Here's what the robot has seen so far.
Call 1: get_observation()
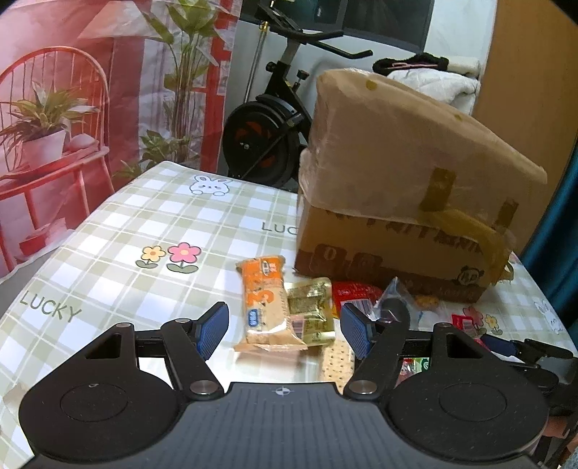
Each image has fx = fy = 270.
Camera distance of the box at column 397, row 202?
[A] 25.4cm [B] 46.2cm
[A]
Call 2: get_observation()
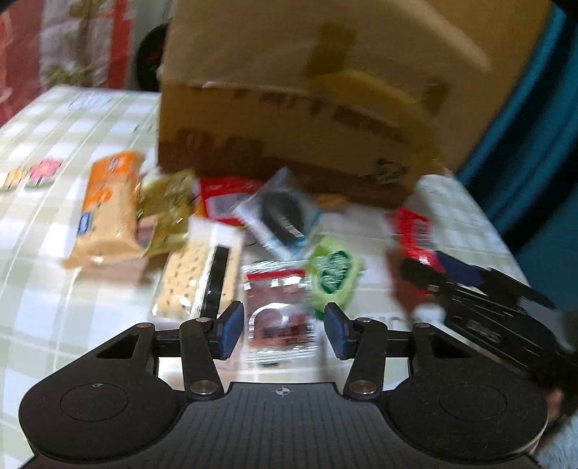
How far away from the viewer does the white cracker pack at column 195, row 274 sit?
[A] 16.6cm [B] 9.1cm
[A]
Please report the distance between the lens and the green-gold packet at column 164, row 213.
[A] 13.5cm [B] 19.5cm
[B]
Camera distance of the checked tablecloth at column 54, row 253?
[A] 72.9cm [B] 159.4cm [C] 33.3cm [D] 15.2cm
[D]
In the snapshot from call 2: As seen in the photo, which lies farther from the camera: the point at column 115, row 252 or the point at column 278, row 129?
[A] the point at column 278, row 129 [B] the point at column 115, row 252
[A]
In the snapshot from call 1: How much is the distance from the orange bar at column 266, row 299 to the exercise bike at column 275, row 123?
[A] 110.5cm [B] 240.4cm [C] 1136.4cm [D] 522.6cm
[A]
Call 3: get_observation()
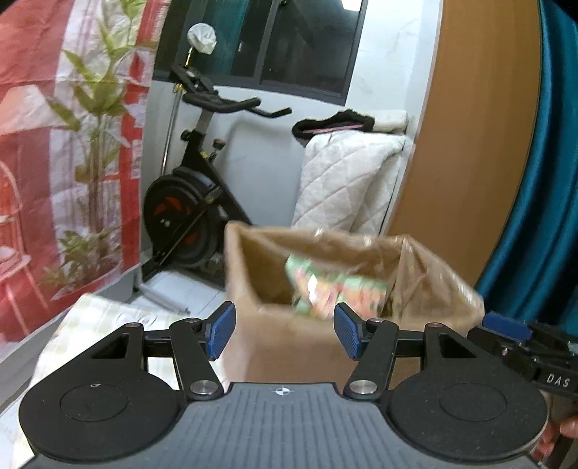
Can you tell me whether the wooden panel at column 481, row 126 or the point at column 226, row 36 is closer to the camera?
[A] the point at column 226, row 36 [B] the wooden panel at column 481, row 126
[B]
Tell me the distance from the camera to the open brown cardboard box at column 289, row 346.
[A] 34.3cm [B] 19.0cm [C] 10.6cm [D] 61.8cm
[B]
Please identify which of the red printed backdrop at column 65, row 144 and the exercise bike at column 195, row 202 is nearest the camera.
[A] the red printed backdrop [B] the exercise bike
[A]
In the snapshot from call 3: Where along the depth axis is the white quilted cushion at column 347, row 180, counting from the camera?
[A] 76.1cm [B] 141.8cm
[A]
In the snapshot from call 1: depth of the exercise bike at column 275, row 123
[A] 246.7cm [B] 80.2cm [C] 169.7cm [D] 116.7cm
[D]
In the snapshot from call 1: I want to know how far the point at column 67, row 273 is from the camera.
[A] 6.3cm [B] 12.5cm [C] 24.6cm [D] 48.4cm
[C]
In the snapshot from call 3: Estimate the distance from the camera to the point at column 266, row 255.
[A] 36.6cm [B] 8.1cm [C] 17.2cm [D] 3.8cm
[A]
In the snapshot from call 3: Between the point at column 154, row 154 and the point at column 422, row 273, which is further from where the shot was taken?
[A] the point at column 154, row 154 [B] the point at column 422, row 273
[A]
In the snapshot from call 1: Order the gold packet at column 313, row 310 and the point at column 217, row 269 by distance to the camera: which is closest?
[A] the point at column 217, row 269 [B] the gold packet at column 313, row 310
[B]
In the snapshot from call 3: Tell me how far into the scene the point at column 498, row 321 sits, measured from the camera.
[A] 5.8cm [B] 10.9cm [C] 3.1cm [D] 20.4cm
[D]
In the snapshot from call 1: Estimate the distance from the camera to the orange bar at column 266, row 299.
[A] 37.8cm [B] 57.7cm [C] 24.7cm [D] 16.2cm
[C]
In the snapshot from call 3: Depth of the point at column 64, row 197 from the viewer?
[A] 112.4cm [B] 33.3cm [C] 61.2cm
[C]
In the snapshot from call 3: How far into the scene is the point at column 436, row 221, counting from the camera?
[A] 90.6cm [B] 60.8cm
[B]
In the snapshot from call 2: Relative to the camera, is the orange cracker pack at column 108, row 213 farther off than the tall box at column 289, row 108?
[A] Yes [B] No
[B]
